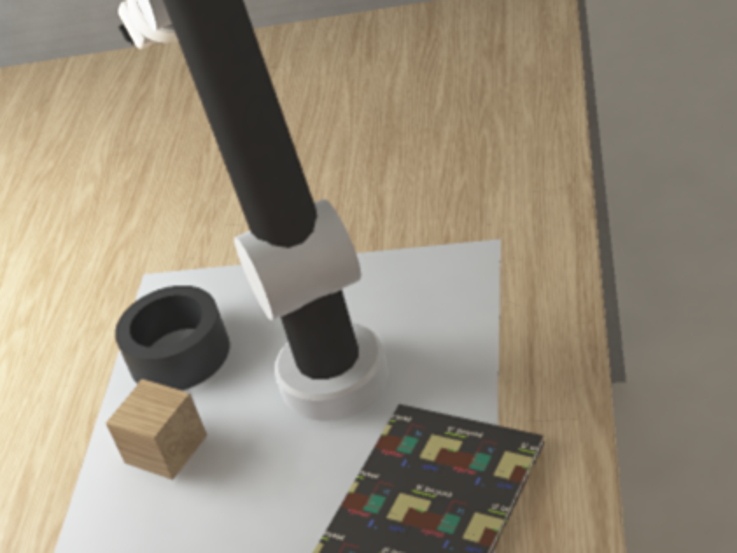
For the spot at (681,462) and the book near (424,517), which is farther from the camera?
spot at (681,462)
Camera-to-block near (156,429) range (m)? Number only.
1.160
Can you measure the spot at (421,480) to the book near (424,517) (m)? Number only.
0.040
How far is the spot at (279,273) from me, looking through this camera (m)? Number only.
1.102
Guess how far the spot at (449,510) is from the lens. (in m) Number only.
1.092
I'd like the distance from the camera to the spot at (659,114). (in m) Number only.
2.747
